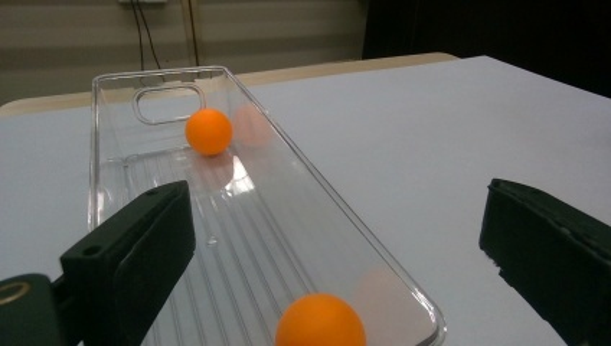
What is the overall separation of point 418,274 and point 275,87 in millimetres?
304

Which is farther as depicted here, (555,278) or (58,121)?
(58,121)

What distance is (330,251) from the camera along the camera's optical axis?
18.1 cm

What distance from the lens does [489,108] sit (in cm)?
42.7

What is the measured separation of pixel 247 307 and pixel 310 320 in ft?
0.18

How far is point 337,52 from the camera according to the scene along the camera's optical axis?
1.78 meters

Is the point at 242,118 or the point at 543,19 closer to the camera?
the point at 242,118

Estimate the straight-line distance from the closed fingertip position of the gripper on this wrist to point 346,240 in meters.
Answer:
0.05

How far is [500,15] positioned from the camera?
975 mm

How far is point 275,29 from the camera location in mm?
1532

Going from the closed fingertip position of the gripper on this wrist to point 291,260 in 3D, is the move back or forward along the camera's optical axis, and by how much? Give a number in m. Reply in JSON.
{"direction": "forward", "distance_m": 0.089}

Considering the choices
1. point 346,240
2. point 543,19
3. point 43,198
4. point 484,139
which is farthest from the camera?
point 543,19

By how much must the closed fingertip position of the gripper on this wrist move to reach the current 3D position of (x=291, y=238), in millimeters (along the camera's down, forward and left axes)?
(38, 104, 19)

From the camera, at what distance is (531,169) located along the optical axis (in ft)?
1.03

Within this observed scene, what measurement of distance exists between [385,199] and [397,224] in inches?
1.07

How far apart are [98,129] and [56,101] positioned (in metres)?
0.29

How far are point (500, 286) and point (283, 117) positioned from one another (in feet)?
0.84

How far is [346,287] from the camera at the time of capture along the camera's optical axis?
175 mm

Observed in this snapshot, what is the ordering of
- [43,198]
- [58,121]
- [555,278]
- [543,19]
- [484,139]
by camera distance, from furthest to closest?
[543,19] → [484,139] → [58,121] → [43,198] → [555,278]

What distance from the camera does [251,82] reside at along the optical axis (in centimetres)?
48.5

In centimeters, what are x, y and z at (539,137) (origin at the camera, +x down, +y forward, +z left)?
(-4.2, 37.0, -27.9)

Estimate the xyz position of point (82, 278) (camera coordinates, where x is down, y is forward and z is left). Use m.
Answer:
(0.018, 0.054, 0.039)

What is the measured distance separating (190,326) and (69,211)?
0.13m

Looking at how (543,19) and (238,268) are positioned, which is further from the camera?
(543,19)

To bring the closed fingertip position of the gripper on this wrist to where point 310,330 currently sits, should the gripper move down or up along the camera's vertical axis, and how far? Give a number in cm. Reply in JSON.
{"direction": "down", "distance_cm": 6.0}

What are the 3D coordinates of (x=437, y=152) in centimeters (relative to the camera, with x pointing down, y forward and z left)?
(-2.2, 32.5, -13.7)

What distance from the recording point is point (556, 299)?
63mm
